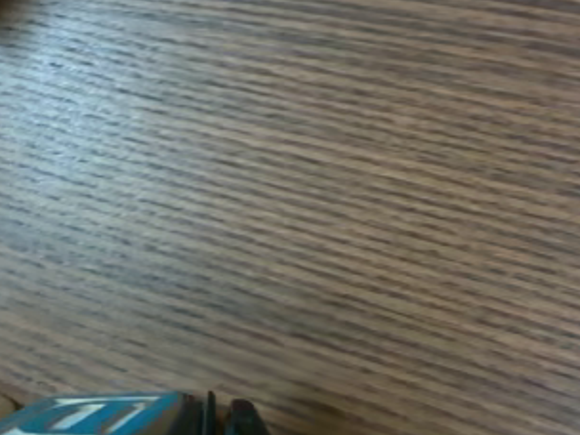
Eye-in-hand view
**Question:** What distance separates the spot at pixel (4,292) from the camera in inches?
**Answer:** 4.7 inches

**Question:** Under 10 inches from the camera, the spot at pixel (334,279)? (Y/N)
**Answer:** Y

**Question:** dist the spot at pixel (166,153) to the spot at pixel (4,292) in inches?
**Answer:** 1.8 inches

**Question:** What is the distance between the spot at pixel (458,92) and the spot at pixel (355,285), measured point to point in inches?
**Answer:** 1.4 inches

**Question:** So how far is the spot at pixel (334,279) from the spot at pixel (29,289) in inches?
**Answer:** 2.4 inches

